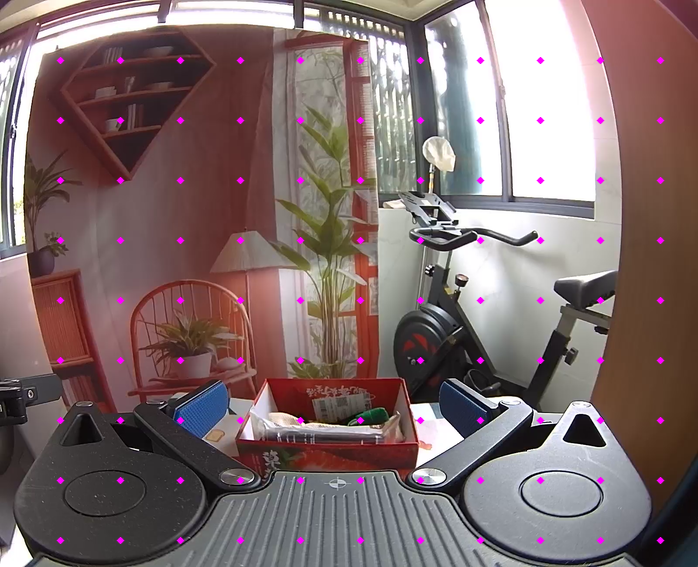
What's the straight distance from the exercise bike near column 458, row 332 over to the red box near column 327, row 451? I get 88.7 cm.
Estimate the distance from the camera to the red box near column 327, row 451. 49.1 cm.
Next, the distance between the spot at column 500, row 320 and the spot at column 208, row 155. Close to 133.9 cm.
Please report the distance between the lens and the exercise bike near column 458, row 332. Maybe 121.2 cm.
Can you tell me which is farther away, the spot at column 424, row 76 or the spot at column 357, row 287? The spot at column 424, row 76 lies farther out.
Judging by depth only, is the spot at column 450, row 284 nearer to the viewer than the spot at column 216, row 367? no
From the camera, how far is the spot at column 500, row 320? 134.5 cm or so.
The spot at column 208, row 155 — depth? About 87.1 cm from the camera.
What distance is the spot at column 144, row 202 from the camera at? About 82.3 cm from the camera.
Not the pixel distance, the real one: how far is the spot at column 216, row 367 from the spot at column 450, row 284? 98.3 cm or so.
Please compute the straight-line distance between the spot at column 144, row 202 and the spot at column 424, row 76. Around 175.4 cm.
